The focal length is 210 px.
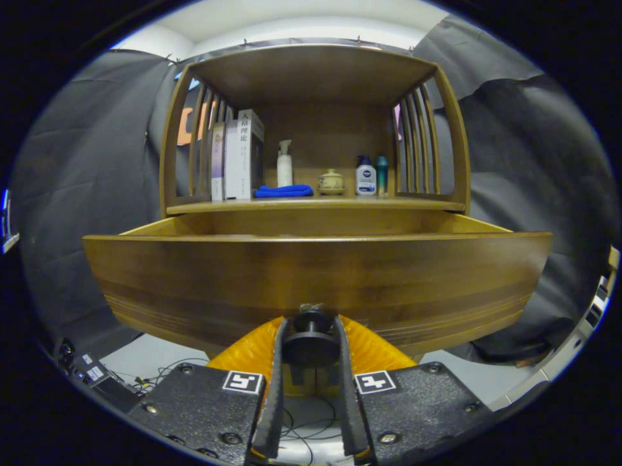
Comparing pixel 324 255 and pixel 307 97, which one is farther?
pixel 307 97

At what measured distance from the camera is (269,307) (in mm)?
143

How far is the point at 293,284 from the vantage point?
5.45 inches

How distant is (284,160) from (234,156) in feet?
0.535

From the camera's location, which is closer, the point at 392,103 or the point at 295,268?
the point at 295,268

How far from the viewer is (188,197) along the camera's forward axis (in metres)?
0.384

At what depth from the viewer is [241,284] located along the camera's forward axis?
139 mm

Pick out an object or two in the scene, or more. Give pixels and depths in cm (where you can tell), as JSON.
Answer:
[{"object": "drawer knob", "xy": [310, 340], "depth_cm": 10.1}, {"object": "countertop", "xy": [315, 205], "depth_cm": 29.8}, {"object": "folded blue cloth", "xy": [284, 191], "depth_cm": 49.7}, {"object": "white-and-blue bottle", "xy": [365, 176], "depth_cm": 59.1}, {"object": "wooden cabinet", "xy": [315, 71]}, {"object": "white pump bottle", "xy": [284, 166], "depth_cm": 57.7}]

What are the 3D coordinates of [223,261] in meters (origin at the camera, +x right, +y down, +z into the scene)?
(-0.062, 0.023, 0.136)

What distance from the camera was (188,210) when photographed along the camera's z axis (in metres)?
0.307

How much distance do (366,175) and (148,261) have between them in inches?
23.29

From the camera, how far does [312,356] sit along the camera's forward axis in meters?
0.101

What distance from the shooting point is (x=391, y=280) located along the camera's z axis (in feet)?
0.447

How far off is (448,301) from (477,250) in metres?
0.055

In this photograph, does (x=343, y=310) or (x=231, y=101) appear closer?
(x=343, y=310)

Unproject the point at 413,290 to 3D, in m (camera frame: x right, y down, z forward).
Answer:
(0.076, 0.049, 0.138)

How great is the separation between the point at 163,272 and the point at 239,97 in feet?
2.037

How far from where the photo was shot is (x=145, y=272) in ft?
0.459
